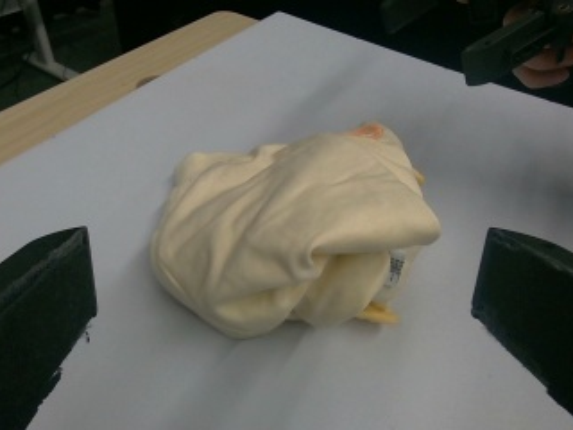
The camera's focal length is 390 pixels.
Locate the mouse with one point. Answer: I don't see any mouse in this image.
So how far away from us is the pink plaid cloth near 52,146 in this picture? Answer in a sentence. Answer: I can't tell, because I don't see any pink plaid cloth.
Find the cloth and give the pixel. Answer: 290,237
